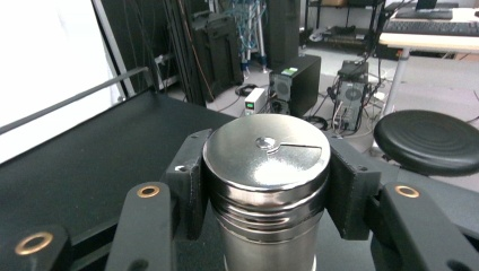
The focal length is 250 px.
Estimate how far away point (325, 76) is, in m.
2.23
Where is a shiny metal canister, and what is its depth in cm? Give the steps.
Location: (267, 153)
Edge pixels: (209, 192), (325, 192)
Size in pixels = 325 - 209 = 116 px
Actual size ~ 3.7 cm
Depth = focal length * actual size / size in pixels = 250 * 3.7 / 116 = 8.0 cm
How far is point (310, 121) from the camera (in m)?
1.67
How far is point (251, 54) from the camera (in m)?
2.33
